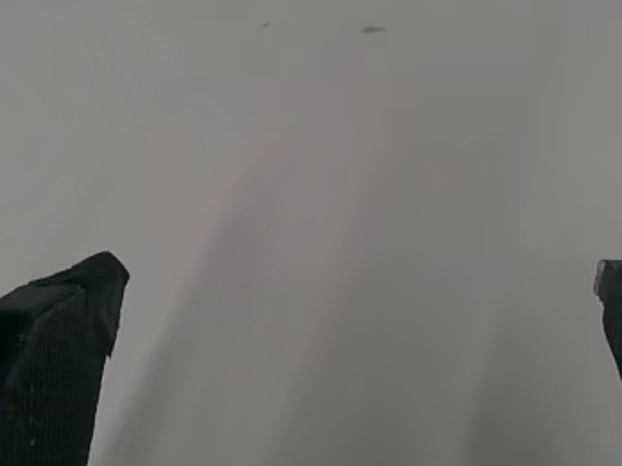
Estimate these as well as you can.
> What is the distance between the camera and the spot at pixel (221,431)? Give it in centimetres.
Around 15.8 cm
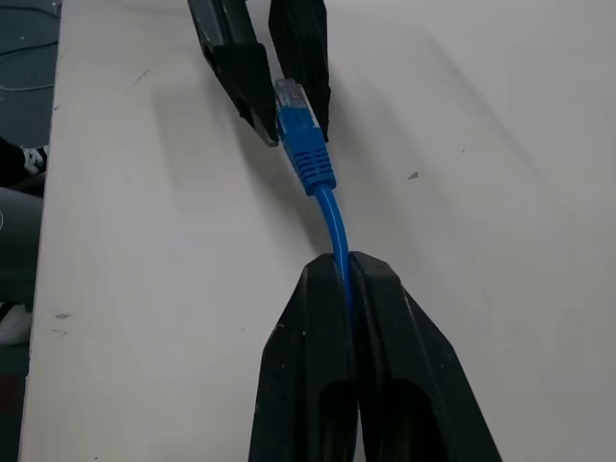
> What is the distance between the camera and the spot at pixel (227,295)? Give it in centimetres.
Around 14.3 cm
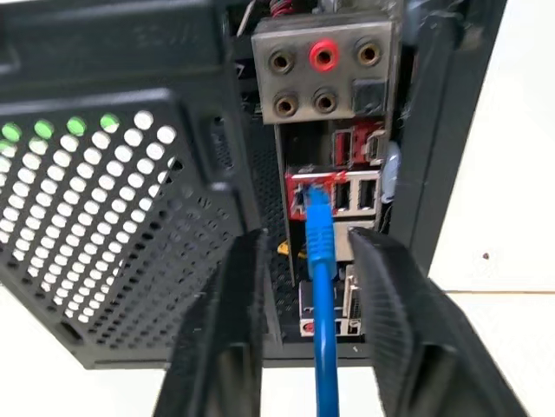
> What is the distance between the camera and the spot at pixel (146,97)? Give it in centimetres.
Around 9.8 cm
